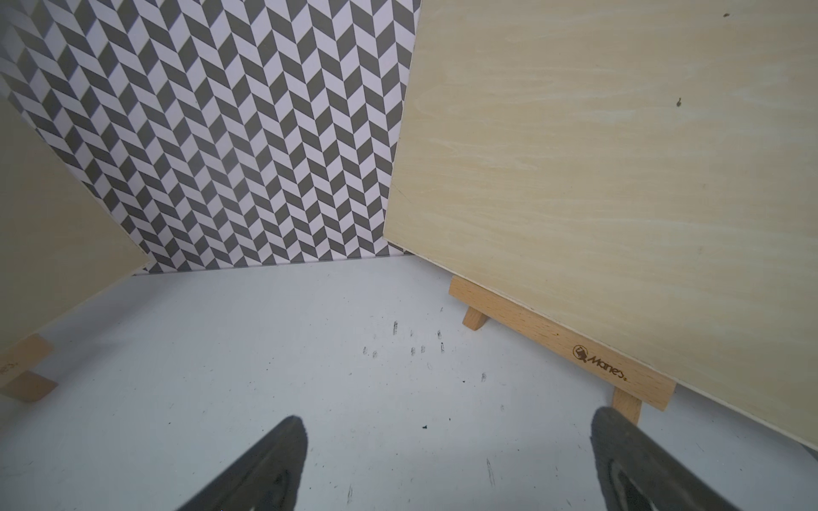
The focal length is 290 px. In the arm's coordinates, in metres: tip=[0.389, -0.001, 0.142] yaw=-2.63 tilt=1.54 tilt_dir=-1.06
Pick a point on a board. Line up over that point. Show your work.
Board: pixel (606, 174)
Spot straight below the gripper: below the picture
Gap right in the picture ≈ 0.130 m
Gap up in the picture ≈ 0.154 m
Picture right, in the arm's axes = (cos(yaw), sin(yaw)) = (cos(-2.63), sin(-2.63)) = (-0.872, -0.490)
Picture up, in the arm's axes = (-sin(yaw), cos(yaw)) = (0.490, -0.872)
Move = gap right × picture right + gap up × picture up = 0.130 × (-0.872, -0.490) + 0.154 × (0.490, -0.872) = (-0.038, -0.198) m
New position = tip + move = (0.389, -0.001) + (-0.038, -0.198) = (0.351, -0.199) m
Distance to move = √((-0.038)² + (-0.198)²) = 0.202 m
Lined up to begin with (within 0.02 m)? 0.202 ≥ 0.02, so no
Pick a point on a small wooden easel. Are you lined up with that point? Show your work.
Small wooden easel: pixel (637, 382)
Spot straight below the gripper: below the picture
Gap right in the picture ≈ 0.146 m
Gap up in the picture ≈ 0.086 m
Picture right, in the arm's axes = (cos(yaw), sin(yaw)) = (cos(-2.63), sin(-2.63)) = (-0.872, -0.490)
Picture up, in the arm's axes = (-sin(yaw), cos(yaw)) = (0.490, -0.872)
Move = gap right × picture right + gap up × picture up = 0.146 × (-0.872, -0.490) + 0.086 × (0.490, -0.872) = (-0.085, -0.147) m
New position = tip + move = (0.389, -0.001) + (-0.085, -0.147) = (0.304, -0.148) m
Distance to move = √((-0.085)² + (-0.147)²) = 0.170 m
Lined up (within 0.02 m)? 0.170 ≥ 0.02, so no
